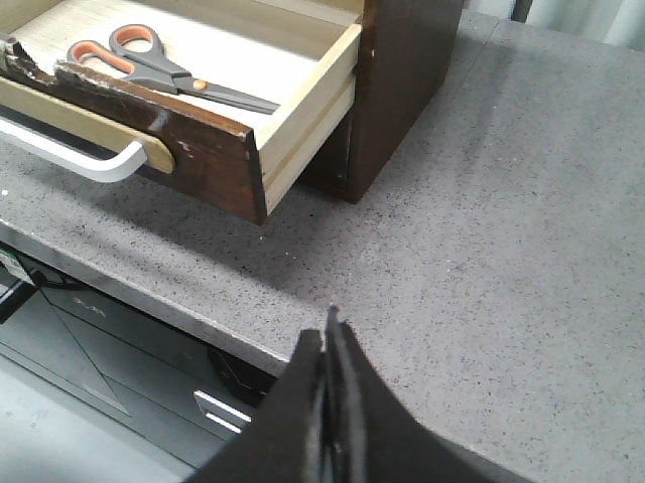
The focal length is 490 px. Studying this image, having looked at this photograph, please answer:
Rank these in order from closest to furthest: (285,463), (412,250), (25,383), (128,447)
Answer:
(285,463), (412,250), (128,447), (25,383)

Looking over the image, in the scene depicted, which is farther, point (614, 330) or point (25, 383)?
point (25, 383)

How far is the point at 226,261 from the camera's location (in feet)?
1.435

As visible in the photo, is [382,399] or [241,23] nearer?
[382,399]

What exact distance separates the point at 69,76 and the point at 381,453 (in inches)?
12.21

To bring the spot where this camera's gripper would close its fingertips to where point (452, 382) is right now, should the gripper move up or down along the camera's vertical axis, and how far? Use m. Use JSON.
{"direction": "down", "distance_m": 0.082}

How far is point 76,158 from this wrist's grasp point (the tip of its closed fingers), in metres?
0.255

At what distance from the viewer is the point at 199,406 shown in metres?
0.676

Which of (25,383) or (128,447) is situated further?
(25,383)

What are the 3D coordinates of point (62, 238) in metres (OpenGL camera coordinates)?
(-0.231, -0.008, -0.450)

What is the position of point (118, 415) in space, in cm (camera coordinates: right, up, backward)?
(-42.5, -39.2, -105.8)

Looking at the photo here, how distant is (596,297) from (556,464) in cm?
15.3

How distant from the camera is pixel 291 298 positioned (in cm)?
41.5

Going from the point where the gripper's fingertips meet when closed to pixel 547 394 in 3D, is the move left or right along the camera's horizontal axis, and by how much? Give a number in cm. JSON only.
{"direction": "right", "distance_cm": 16.4}

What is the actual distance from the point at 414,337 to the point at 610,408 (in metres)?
0.145

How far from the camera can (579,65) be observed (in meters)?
0.657

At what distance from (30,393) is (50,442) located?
5.44 inches

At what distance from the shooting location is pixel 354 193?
0.474 meters

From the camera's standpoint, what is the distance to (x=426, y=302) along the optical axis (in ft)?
1.363

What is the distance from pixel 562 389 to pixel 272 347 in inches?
8.61

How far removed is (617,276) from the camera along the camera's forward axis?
0.438m

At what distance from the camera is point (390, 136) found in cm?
49.6

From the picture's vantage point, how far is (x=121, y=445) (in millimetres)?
1112

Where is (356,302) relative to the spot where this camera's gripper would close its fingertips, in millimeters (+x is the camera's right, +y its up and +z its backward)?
(28, -29, -297)

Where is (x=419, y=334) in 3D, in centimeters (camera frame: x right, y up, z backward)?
(8.0, -8.4, -39.7)

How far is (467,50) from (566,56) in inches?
5.22

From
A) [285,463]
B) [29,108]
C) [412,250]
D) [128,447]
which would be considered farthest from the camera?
[128,447]
